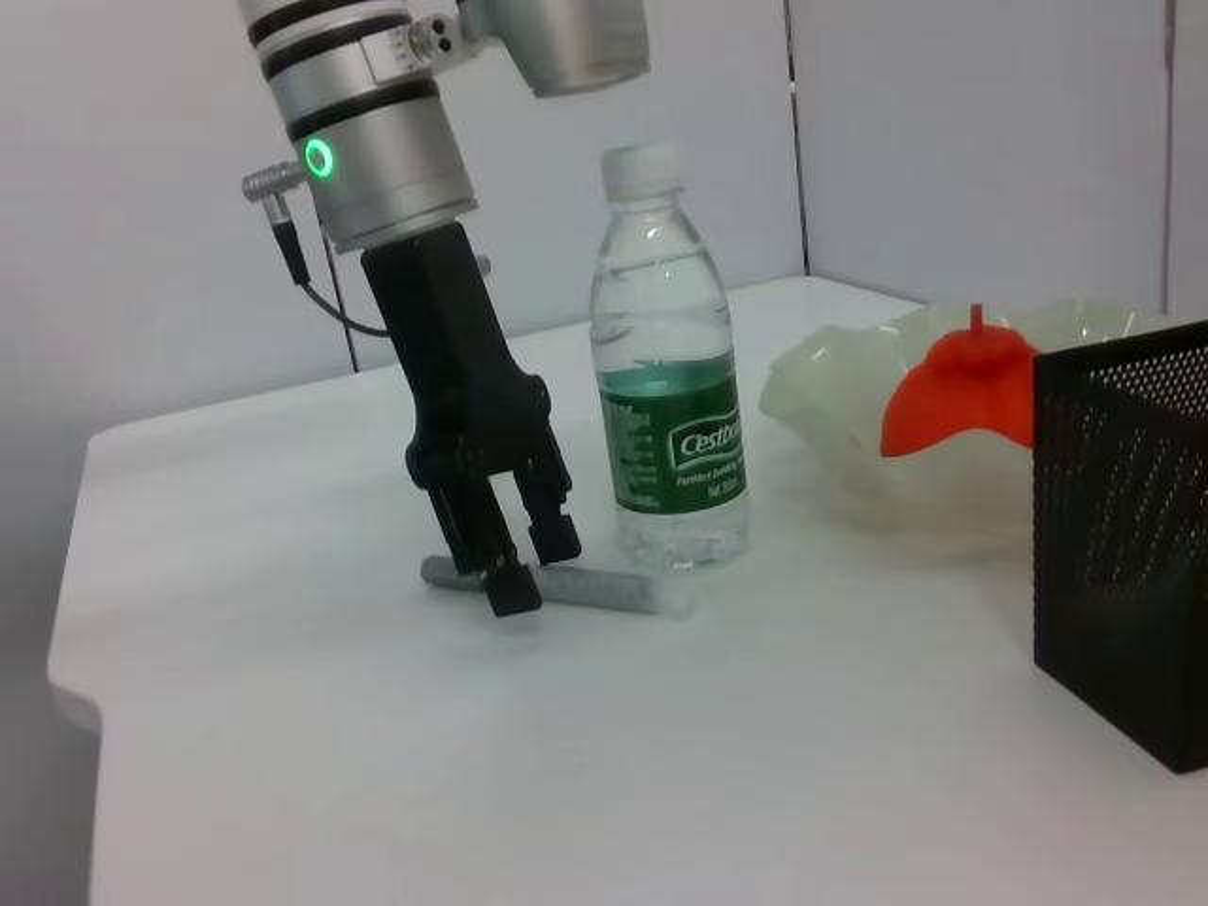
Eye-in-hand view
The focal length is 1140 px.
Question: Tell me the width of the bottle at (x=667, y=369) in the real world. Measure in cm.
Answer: 6 cm

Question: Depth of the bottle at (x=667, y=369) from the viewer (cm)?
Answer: 46 cm

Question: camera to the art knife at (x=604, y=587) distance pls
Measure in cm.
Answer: 47 cm

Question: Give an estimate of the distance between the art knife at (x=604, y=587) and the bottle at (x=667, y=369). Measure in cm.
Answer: 9 cm

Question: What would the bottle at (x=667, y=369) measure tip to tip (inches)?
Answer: 7 in

